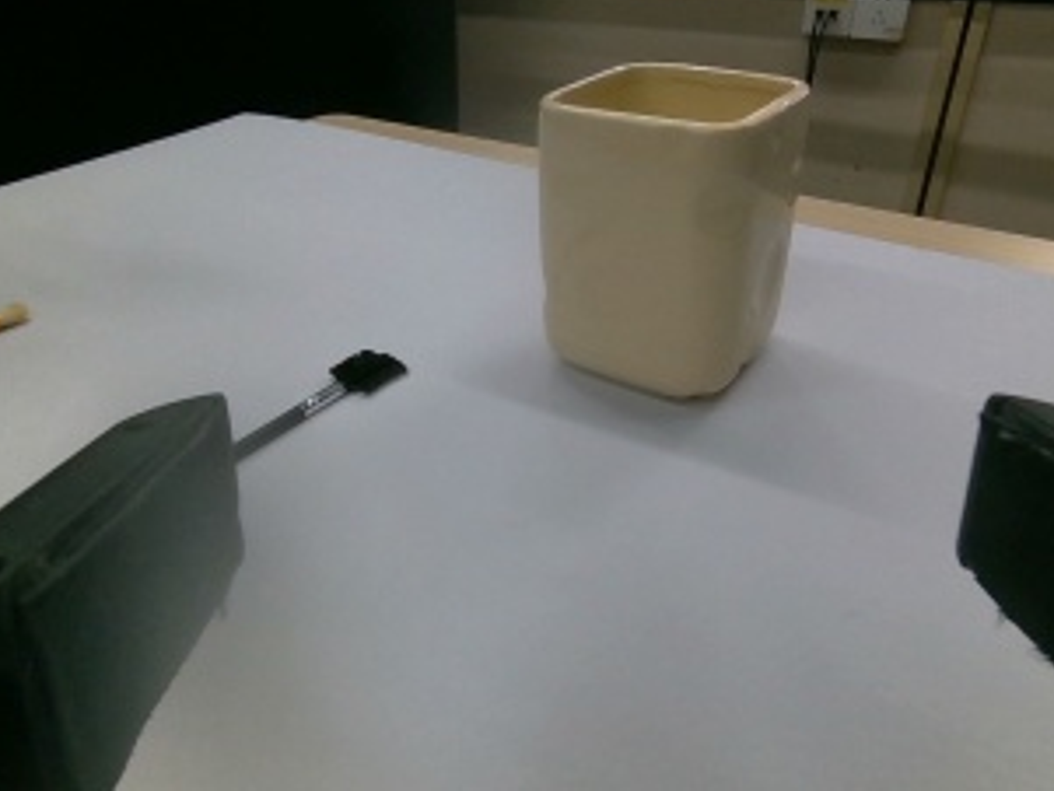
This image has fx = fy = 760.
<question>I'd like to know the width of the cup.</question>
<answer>3.7in</answer>
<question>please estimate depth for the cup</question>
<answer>10.1in</answer>
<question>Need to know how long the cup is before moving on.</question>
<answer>5.4in</answer>
